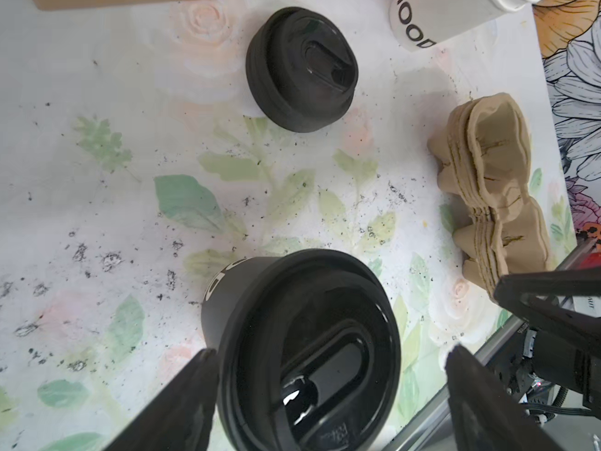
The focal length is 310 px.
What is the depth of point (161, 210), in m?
0.21
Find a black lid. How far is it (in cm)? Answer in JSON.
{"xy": [301, 64], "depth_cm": 22.7}
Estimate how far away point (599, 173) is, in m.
0.59
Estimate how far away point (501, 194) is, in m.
0.32
